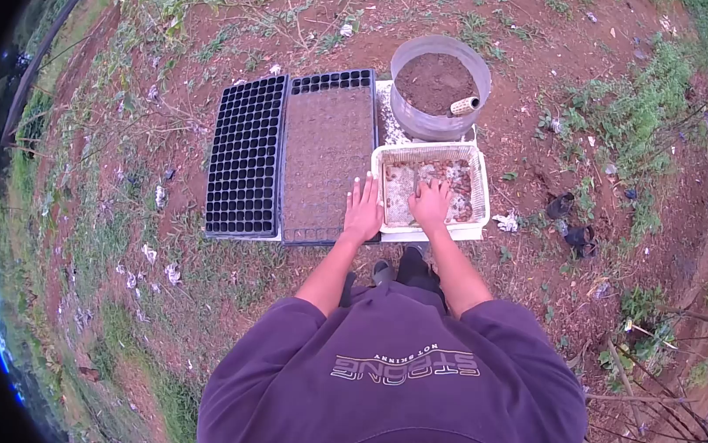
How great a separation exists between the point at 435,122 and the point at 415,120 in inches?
1.98

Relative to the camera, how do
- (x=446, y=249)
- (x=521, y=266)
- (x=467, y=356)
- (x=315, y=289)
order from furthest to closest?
(x=521, y=266)
(x=446, y=249)
(x=315, y=289)
(x=467, y=356)

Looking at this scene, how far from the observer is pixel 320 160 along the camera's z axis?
724 millimetres

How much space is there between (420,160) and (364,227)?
27.2 centimetres

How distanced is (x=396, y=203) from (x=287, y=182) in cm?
31.0

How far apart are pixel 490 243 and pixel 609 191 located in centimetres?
92.7

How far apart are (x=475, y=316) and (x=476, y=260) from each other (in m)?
1.110

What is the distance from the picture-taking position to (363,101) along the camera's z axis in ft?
2.370

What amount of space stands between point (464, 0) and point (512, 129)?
119.4 centimetres

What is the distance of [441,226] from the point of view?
0.564m

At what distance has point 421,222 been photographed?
1.931 ft

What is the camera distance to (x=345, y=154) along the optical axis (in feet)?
2.350

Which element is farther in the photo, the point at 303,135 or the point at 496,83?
the point at 496,83

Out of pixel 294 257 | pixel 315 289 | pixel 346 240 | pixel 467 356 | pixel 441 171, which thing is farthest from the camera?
pixel 294 257

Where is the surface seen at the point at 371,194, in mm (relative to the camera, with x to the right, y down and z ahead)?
(41, -63, 637)

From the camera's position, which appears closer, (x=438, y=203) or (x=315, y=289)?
(x=315, y=289)

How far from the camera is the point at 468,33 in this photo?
1.346 metres

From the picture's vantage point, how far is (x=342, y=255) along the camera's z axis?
0.520 meters

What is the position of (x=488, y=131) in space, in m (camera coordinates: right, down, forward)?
(0.789, -0.533, 1.391)

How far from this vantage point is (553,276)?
1229 millimetres

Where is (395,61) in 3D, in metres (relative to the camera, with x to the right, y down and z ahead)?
(0.092, -0.386, 0.559)

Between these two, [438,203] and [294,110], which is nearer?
[438,203]

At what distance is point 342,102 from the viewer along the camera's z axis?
28.90 inches
